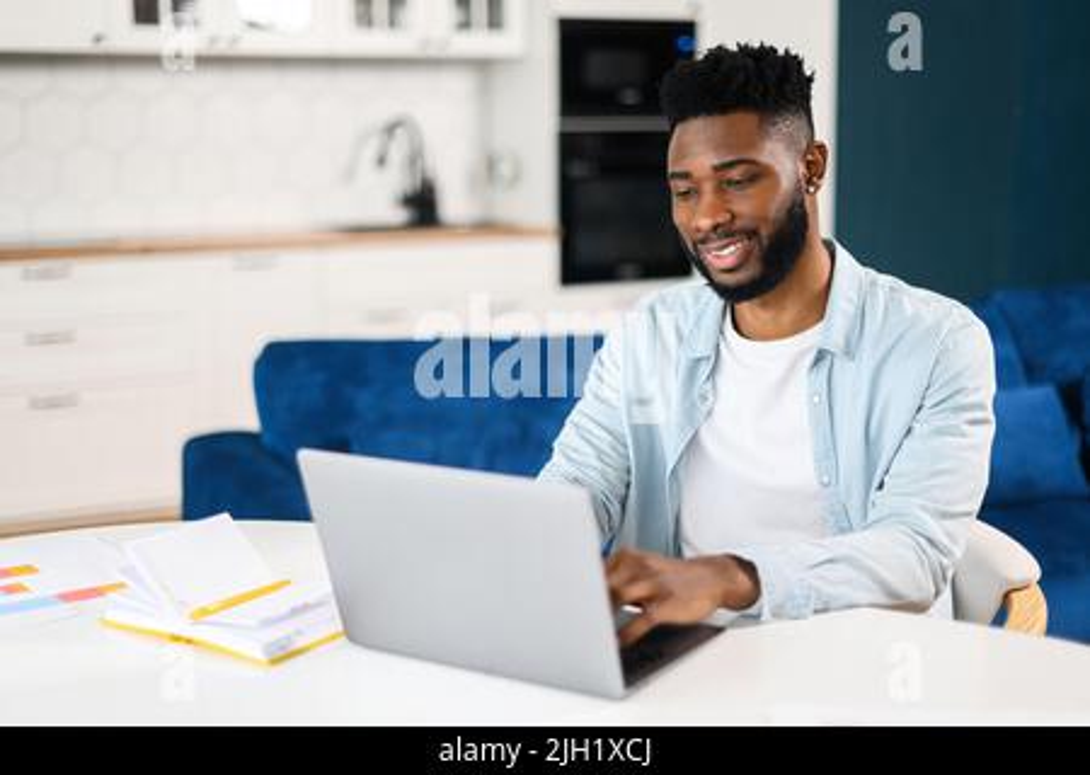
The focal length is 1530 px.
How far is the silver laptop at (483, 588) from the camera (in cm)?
134.4
